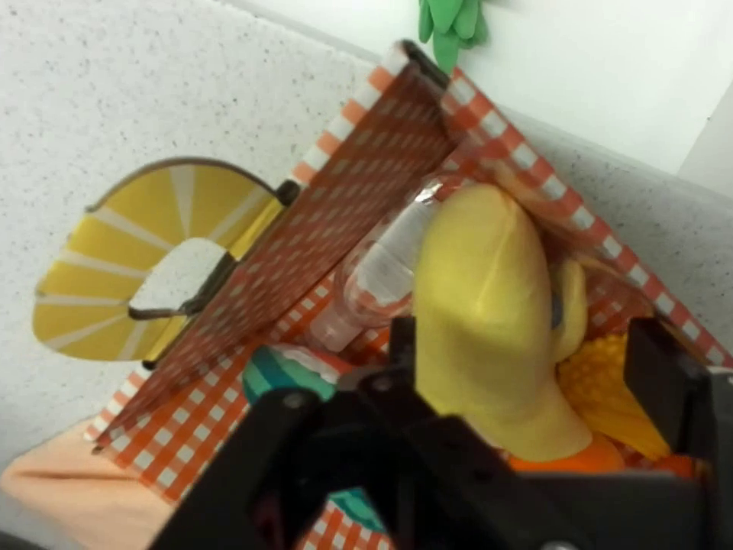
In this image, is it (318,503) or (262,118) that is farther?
(262,118)

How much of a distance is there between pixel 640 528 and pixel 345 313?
0.182 metres

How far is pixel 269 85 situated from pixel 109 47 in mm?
70

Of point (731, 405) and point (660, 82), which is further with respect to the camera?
point (660, 82)

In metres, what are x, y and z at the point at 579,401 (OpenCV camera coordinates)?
(0.079, 0.047, 0.201)

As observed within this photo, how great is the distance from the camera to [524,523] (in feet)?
0.239

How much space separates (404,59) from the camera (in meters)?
0.120

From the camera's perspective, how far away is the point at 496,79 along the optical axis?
1.180ft

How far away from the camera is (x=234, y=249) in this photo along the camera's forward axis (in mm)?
152

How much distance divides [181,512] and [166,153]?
209 millimetres

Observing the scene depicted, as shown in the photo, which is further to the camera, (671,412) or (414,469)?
(671,412)

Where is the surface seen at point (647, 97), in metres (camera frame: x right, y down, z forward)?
(0.178, -0.113, 0.342)

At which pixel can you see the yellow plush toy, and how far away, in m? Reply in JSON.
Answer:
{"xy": [482, 305], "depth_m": 0.162}

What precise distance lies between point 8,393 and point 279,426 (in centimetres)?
31.6

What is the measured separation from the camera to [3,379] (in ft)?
1.150

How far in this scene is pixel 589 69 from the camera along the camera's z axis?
344 mm

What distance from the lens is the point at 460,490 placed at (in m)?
0.082

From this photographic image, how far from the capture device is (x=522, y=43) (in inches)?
13.70
